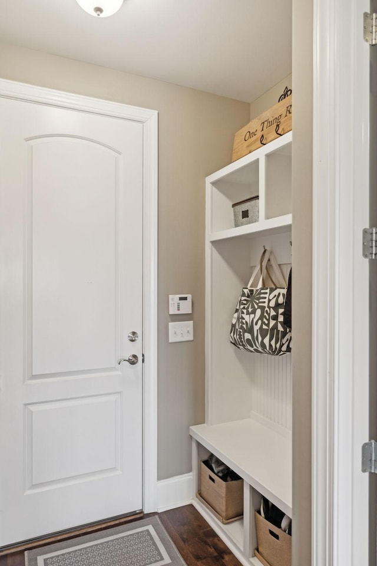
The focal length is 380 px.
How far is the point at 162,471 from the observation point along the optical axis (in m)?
2.23

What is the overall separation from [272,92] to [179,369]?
1.77m

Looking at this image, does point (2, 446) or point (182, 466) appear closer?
point (2, 446)

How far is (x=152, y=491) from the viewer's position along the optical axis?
2176 mm

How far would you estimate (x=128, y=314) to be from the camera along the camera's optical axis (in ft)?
7.07

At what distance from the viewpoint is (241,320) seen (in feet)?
6.84

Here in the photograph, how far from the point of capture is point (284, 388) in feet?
7.07

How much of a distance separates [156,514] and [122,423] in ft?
1.81

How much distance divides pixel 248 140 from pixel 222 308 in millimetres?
988

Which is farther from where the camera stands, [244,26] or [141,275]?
[141,275]

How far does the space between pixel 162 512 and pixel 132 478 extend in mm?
261

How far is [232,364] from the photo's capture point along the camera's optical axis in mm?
2389

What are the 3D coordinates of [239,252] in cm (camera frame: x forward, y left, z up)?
(242, -32, 20)

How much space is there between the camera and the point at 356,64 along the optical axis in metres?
1.03

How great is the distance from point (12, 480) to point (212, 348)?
1.26 meters

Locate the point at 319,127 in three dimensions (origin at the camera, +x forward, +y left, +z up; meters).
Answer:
(1.07, -0.37, 0.43)

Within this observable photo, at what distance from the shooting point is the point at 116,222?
2.13m

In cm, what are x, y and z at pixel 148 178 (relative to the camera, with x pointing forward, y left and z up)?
(220, 23, 60)

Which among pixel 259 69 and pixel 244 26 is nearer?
pixel 244 26

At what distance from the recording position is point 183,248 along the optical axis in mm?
2303

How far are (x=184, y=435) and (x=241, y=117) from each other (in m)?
2.04
